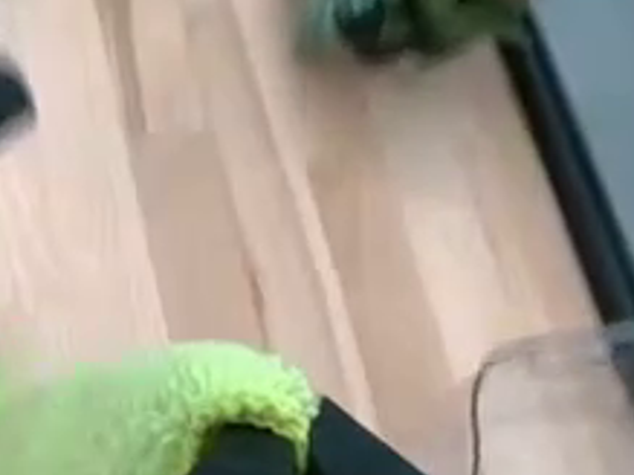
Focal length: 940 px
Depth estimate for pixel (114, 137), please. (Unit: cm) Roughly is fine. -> 49 centimeters
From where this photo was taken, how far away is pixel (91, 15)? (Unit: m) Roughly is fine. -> 0.51 meters
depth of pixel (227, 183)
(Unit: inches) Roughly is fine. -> 19 inches
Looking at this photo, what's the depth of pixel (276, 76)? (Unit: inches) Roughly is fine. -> 21 inches
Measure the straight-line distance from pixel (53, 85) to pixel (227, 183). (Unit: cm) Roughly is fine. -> 10 centimeters
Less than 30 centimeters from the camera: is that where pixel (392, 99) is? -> no
